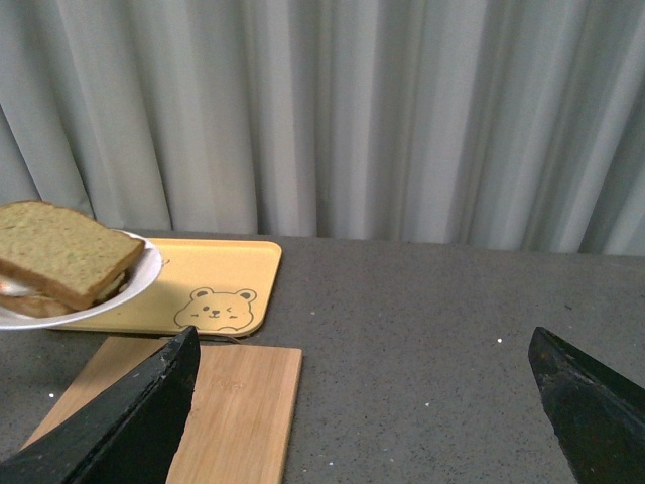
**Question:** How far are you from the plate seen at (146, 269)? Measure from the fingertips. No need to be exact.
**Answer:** 0.39 m.

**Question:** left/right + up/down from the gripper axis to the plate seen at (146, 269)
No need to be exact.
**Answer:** 0.20 m to the left / 0.17 m down.

